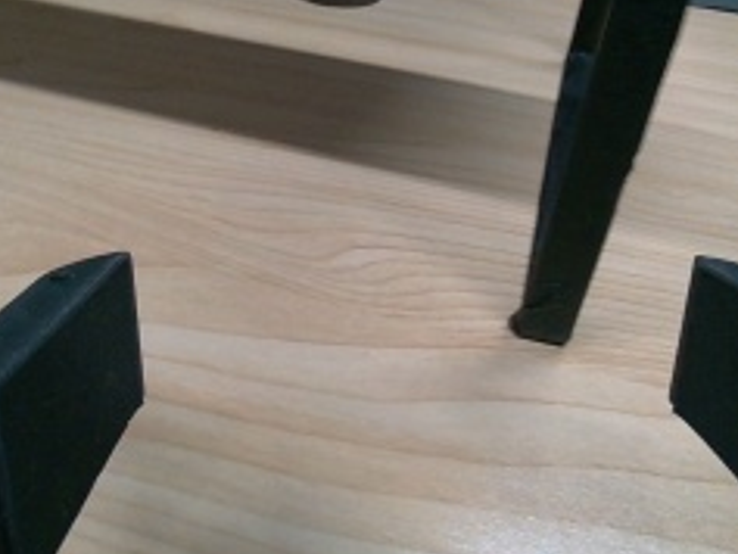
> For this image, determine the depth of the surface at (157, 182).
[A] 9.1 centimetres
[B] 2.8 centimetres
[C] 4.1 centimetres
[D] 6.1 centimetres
[A] 9.1 centimetres
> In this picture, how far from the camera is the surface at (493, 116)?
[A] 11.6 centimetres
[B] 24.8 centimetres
[A] 11.6 centimetres
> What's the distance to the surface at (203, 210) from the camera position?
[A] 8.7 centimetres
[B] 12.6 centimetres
[A] 8.7 centimetres
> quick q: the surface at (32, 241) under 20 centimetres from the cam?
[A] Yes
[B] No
[A] Yes
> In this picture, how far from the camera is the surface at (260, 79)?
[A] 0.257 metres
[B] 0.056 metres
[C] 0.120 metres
[C] 0.120 metres
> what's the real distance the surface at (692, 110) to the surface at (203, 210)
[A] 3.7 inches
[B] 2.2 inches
[A] 3.7 inches
